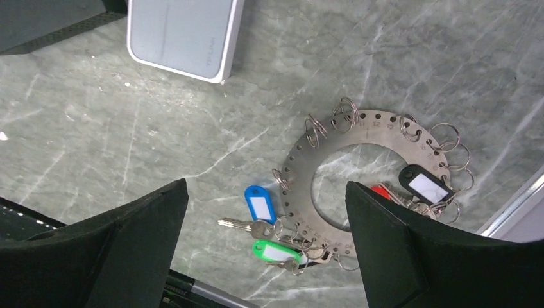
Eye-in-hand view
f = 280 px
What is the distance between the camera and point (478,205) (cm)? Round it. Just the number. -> 24
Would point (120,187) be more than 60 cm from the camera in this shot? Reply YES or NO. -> NO
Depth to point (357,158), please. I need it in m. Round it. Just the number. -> 0.23
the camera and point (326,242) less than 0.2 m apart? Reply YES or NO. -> NO
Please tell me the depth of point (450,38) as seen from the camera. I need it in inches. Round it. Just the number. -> 8
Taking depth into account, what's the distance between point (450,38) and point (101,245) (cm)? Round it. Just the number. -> 23
